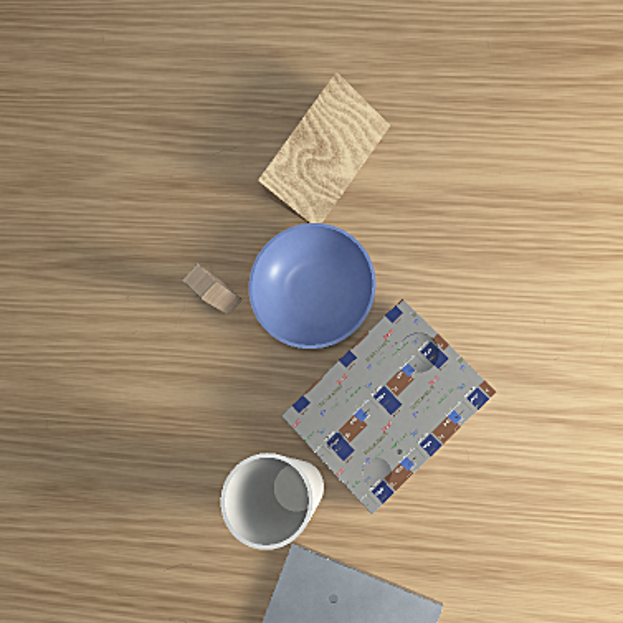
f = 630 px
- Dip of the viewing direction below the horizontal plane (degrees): 75
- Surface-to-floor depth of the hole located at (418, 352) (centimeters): 0.4
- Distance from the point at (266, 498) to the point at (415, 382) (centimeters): 16.1
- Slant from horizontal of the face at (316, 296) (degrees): 0
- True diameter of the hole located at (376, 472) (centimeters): 2.4
